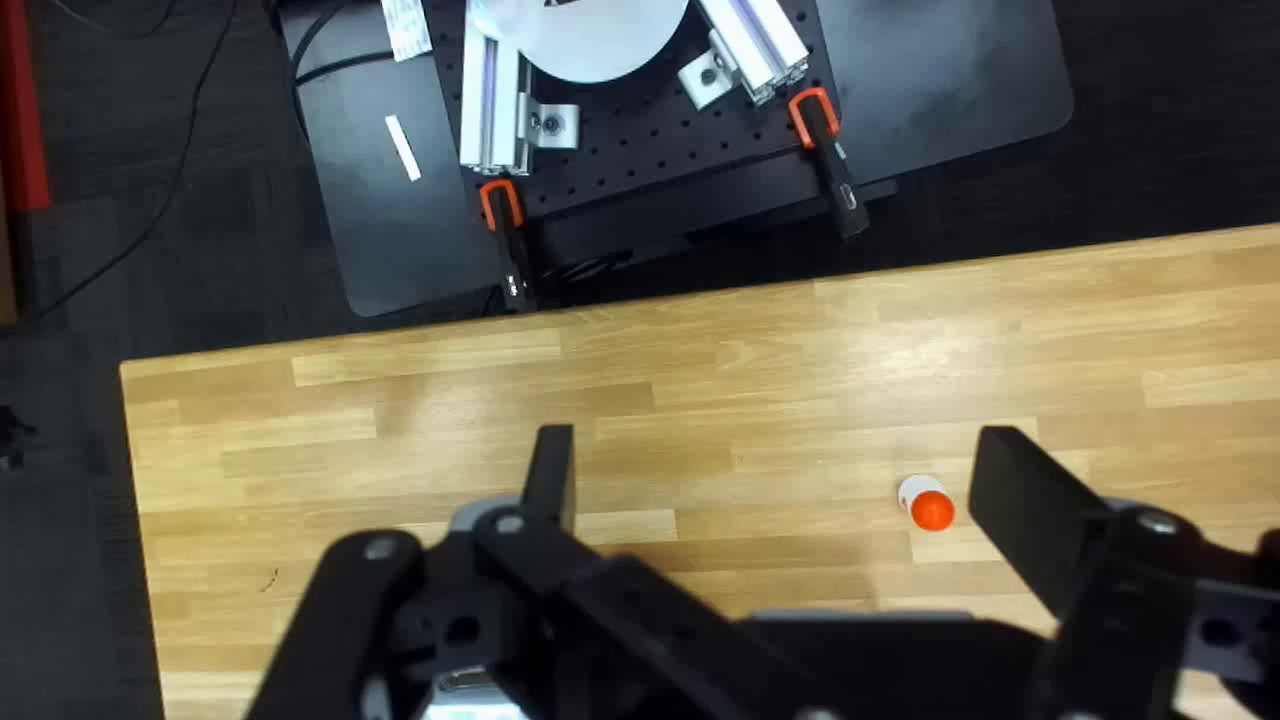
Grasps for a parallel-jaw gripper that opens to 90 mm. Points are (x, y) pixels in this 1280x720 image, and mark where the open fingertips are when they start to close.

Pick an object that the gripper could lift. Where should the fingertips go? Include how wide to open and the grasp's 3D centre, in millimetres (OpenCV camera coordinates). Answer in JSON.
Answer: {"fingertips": [[896, 518], [954, 484]], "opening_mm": 49, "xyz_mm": [210, 102, 541]}

